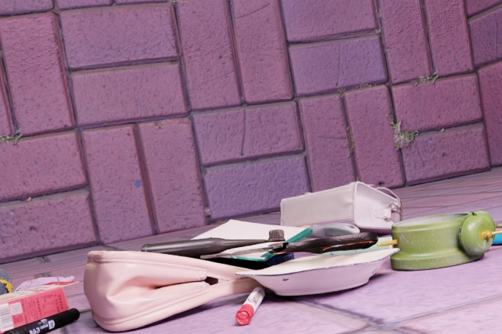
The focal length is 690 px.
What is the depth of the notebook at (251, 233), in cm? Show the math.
Edges: (193, 238), (310, 231)
Actual span parallel to the image plane: about 18.0 cm
Apparent span = sqrt((310 - 193)^2 + (238 - 231)^2) = 117 px
Distance = focal length * actual span / apparent span = 690 * 18.0 / 117 = 106.2 cm
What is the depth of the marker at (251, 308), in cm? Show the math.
Edges: (260, 287), (238, 325)
Actual span parallel to the image plane: about 4.8 cm
Apparent span = sqrt((260 - 238)^2 + (325 - 287)^2) = 44 px
Distance = focal length * actual span / apparent span = 690 * 4.8 / 44 = 75.3 cm
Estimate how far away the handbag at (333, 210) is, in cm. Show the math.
Edges: (280, 203), (402, 208)
Actual span parallel to the image plane: about 23.6 cm
Apparent span = sqrt((402 - 280)^2 + (208 - 203)^2) = 122 px
Distance = focal length * actual span / apparent span = 690 * 23.6 / 122 = 133.5 cm
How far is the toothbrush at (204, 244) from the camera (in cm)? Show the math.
Edges: (140, 250), (283, 235)
Actual span parallel to the image plane: about 19.9 cm
Apparent span = sqrt((283 - 140)^2 + (250 - 235)^2) = 144 px
Distance = focal length * actual span / apparent span = 690 * 19.9 / 144 = 95.4 cm
